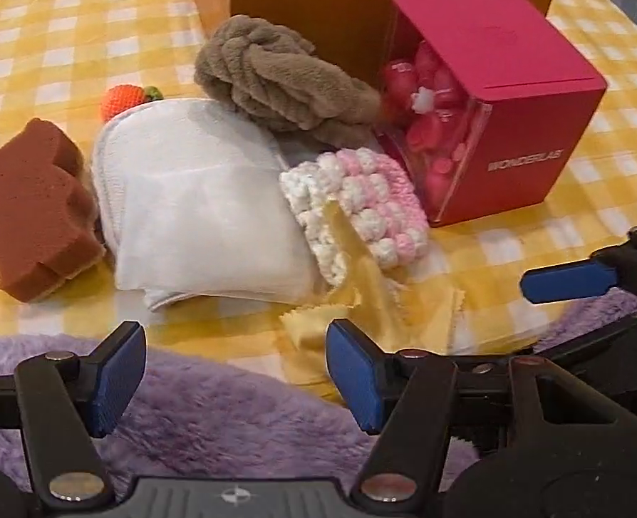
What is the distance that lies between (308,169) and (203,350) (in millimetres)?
122

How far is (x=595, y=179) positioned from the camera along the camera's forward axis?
1.368 ft

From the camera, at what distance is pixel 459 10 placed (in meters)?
0.324

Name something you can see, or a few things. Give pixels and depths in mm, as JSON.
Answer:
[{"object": "orange box", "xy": [375, 8], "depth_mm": 363}, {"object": "white folded cloth", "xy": [204, 207], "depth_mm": 306}]

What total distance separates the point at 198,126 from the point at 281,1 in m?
0.106

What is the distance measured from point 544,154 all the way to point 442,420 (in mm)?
304

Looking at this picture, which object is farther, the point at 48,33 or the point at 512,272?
the point at 48,33

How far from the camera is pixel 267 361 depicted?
29.9cm

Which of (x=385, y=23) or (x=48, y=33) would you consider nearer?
(x=385, y=23)

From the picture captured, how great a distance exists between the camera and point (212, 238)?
0.966 feet

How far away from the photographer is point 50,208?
11.03 inches

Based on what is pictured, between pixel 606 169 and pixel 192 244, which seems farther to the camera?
pixel 606 169

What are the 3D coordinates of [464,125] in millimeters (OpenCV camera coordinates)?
(88, -76, 299)

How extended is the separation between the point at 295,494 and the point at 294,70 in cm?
25.9

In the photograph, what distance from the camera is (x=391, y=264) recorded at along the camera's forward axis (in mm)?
311

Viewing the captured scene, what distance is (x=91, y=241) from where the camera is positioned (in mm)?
280

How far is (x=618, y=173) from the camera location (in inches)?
16.77

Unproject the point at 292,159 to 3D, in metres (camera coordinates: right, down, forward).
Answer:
(-0.019, -0.074, 0.391)
